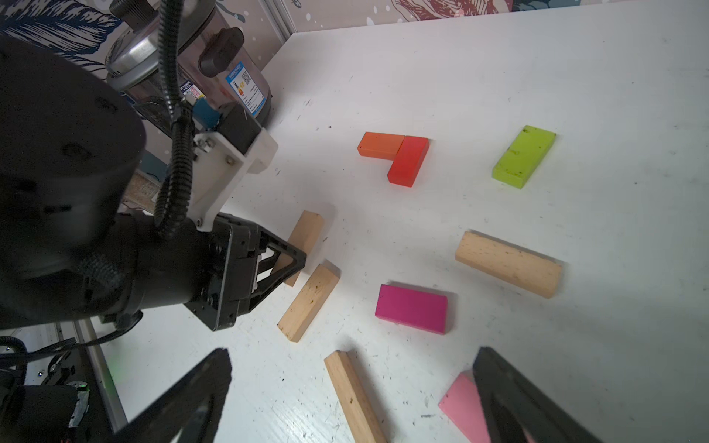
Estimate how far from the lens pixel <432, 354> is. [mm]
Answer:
213 millimeters from the camera.
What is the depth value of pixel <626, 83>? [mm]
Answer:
Maybe 259 millimeters.
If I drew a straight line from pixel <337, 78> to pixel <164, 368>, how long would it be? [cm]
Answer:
That's roughly 50 centimeters.
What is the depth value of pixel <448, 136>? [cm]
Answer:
Around 31 centimeters.
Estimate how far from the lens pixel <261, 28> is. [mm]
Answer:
About 650 millimeters.
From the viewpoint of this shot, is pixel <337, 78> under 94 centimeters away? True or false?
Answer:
true
